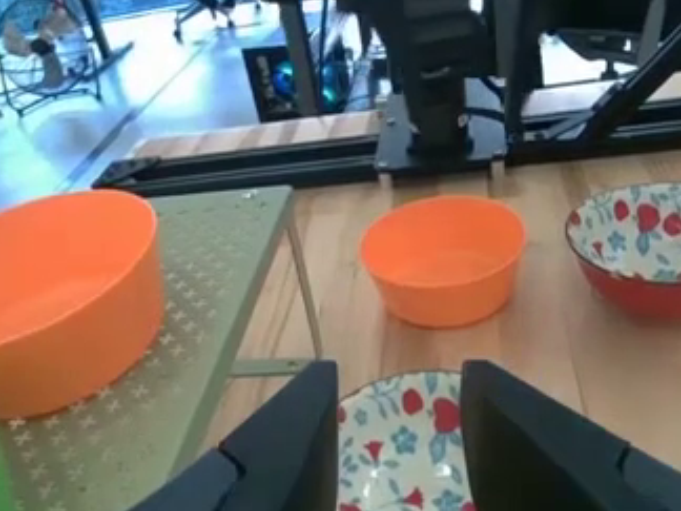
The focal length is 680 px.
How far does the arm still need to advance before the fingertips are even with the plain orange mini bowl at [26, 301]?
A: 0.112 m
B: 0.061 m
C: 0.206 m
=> C
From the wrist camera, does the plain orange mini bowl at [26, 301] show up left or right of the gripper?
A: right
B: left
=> B
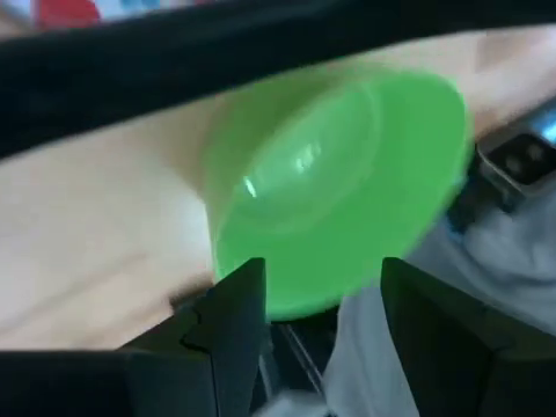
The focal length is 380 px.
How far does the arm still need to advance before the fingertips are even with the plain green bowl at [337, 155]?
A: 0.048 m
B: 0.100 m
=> B
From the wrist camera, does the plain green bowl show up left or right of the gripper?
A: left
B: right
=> B
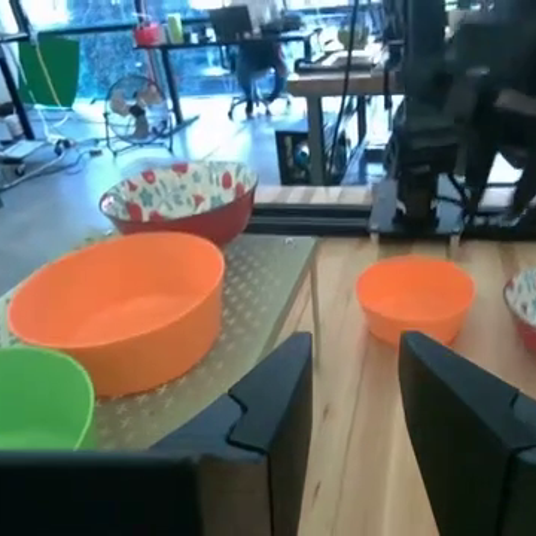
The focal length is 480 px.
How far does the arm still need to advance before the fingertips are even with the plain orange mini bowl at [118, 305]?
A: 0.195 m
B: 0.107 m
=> A
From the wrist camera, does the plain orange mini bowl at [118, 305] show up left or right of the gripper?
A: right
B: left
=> B
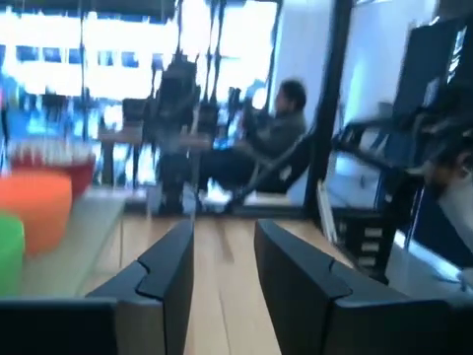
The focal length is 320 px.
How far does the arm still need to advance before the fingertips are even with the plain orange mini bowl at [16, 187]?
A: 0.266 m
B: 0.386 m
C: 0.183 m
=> A
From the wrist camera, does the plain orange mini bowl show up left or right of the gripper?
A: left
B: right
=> A
